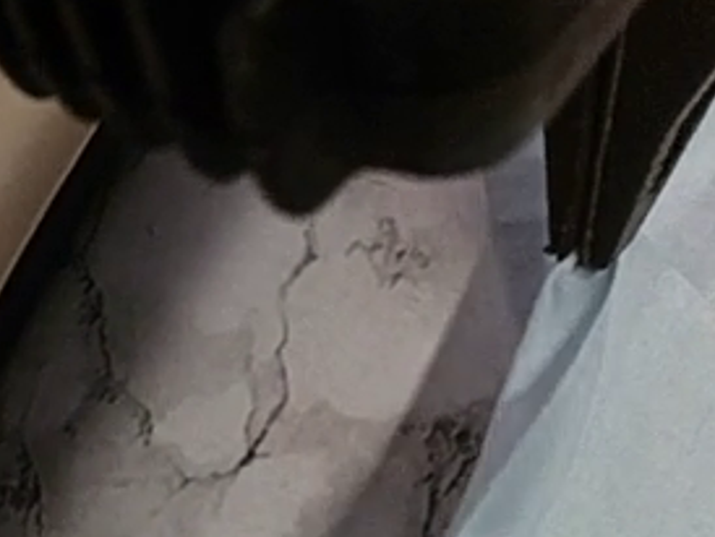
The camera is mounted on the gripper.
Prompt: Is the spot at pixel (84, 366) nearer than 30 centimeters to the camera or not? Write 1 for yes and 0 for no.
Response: 1

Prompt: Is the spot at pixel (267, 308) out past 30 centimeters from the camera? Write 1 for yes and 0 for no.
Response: 0

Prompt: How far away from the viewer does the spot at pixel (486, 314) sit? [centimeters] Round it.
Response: Roughly 18 centimeters.

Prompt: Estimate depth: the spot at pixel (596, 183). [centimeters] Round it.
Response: Somewhere near 13 centimeters.

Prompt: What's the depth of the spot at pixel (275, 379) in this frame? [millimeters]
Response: It's 171 millimeters away.

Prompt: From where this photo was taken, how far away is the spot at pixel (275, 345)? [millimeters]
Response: Looks like 174 millimeters.

